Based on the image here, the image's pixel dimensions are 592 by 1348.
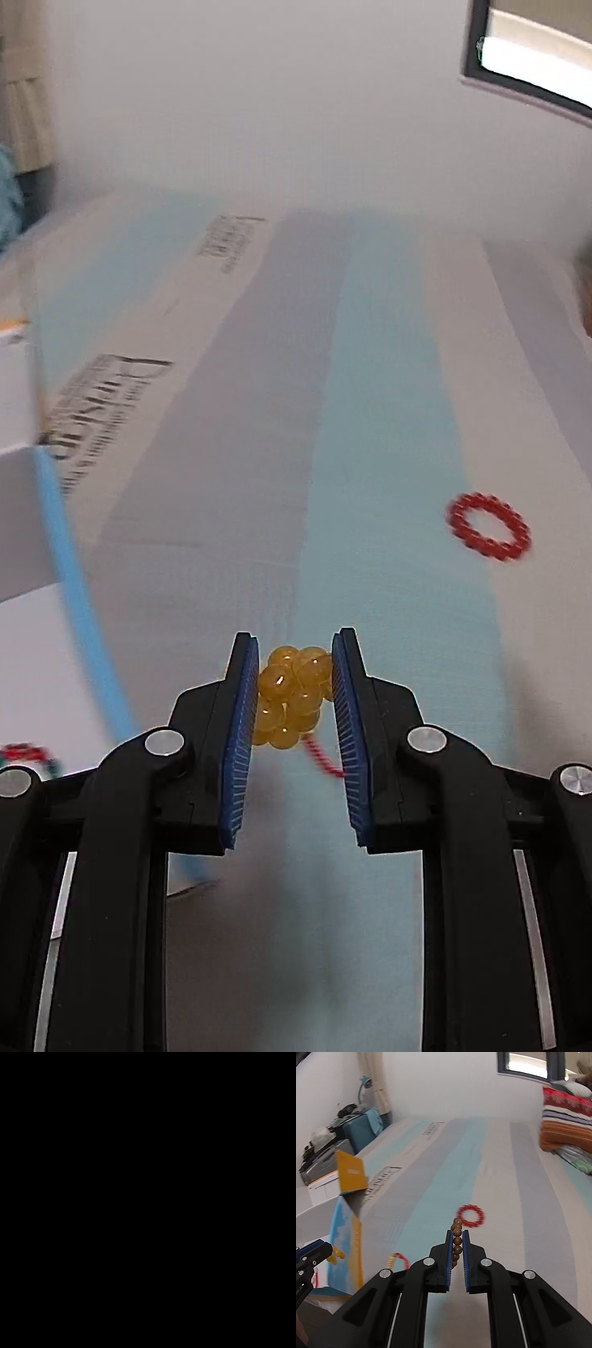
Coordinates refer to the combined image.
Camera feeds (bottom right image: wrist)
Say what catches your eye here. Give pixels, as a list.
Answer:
- wooden bracelet (457, 1243)
- red bracelet (470, 1215)

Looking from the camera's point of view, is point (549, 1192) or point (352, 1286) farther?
point (549, 1192)

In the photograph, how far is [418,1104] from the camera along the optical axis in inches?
39.53

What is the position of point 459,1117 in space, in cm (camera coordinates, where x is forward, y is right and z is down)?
(98.0, 11.3, -65.6)

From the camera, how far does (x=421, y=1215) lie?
1.251 feet

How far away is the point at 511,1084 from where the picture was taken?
686mm

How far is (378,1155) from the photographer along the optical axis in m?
0.73

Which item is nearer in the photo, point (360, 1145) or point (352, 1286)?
point (352, 1286)

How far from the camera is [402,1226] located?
1.175 feet

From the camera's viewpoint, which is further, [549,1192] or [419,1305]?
[549,1192]

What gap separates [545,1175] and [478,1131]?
0.51m

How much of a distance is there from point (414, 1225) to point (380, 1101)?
1189 mm

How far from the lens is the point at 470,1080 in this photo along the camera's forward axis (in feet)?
2.50

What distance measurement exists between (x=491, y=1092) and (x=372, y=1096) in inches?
39.93

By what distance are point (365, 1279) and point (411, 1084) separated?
132.3 cm

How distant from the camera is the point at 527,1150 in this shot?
1.992ft

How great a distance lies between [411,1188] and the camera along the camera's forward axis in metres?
0.47

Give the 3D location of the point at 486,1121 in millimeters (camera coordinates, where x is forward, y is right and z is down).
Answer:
(895, 302, -592)
